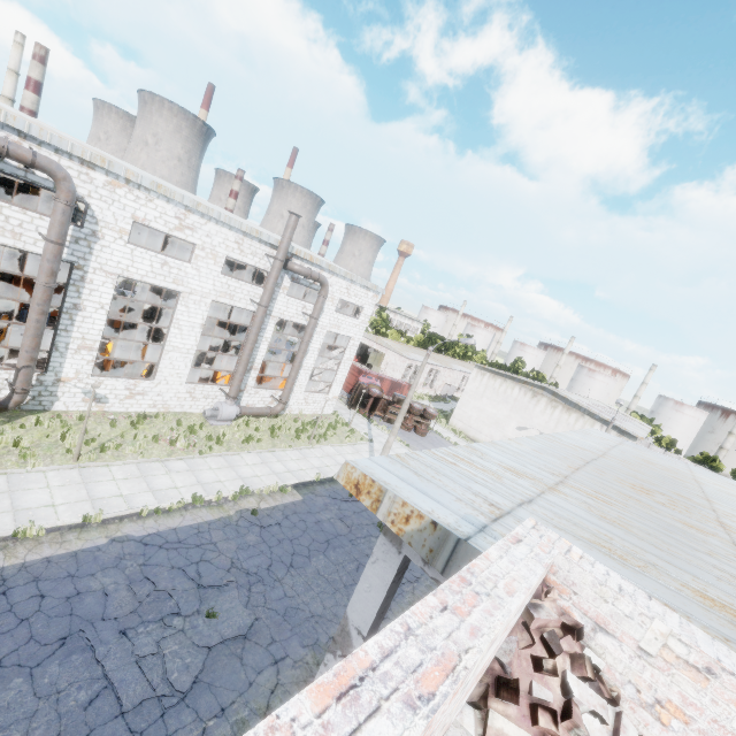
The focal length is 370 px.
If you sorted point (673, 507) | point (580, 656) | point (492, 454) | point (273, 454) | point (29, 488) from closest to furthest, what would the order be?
point (580, 656), point (492, 454), point (673, 507), point (29, 488), point (273, 454)

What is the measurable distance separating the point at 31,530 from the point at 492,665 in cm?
1400

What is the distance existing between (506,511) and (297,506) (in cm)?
1461

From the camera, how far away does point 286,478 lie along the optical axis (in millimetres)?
19266

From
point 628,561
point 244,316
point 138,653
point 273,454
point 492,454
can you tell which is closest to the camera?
point 628,561

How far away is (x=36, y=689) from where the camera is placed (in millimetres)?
7801

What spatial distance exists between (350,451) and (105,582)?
1647 cm

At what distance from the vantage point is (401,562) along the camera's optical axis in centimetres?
438

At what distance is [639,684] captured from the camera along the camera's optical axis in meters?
2.34

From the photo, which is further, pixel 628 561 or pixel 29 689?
pixel 29 689

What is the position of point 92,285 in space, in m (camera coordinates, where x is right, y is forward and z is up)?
(-12.15, 16.23, 3.63)

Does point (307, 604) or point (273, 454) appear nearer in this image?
point (307, 604)

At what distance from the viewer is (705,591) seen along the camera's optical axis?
4.05 meters

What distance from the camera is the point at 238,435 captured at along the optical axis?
21391mm

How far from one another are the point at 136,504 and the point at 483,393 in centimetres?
3503

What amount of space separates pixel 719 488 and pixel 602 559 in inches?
521

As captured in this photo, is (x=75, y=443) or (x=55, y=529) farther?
(x=75, y=443)

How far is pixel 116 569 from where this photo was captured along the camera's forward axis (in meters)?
11.0

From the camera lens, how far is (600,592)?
252 cm

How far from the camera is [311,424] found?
88.0 ft

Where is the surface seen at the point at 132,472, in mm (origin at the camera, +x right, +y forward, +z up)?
(-9741, 15242, -4311)

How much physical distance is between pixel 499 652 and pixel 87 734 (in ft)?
33.0

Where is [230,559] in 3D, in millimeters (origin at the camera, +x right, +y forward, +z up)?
(-4843, 12969, -6748)
